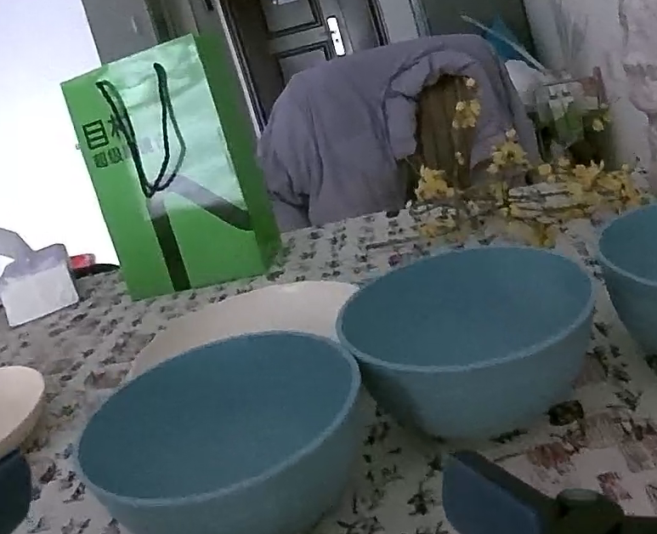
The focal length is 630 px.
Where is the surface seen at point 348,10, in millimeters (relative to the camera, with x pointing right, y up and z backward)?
(208, 2046, -4781)

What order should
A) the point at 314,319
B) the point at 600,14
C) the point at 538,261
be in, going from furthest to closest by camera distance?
the point at 600,14 > the point at 314,319 > the point at 538,261

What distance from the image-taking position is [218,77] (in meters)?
0.68

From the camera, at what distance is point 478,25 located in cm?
290.3

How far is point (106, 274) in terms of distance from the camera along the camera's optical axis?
886 mm

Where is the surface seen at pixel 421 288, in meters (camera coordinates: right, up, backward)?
(0.062, -0.014, -0.420)

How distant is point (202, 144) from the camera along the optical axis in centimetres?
67.5

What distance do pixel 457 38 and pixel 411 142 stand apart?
0.830 feet

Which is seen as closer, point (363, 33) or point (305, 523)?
point (305, 523)

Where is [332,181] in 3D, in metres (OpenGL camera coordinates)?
(0.011, 0.180, -1.336)

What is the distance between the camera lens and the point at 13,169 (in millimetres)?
3079

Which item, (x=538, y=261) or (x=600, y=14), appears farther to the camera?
(x=600, y=14)

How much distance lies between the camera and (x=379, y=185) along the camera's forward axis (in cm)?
132.5

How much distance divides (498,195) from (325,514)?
0.45 m

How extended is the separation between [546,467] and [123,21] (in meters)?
3.42

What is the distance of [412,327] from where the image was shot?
412mm

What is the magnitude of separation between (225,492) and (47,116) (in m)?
3.16

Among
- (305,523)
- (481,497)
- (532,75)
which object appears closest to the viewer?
(481,497)

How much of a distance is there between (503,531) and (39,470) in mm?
417

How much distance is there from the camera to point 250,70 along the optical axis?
5.05 metres

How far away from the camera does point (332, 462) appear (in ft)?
0.90

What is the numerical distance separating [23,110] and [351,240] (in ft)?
9.27

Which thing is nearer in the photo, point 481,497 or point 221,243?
point 481,497
